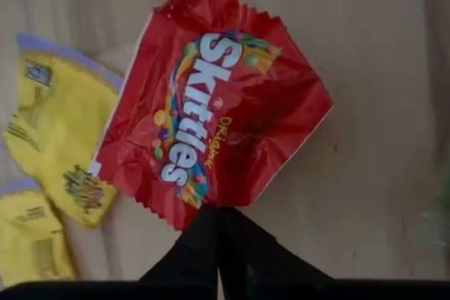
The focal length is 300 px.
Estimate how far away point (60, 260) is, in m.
0.16
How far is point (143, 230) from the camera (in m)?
0.15
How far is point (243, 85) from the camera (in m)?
0.09
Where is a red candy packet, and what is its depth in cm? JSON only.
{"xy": [224, 105], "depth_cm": 9.3}
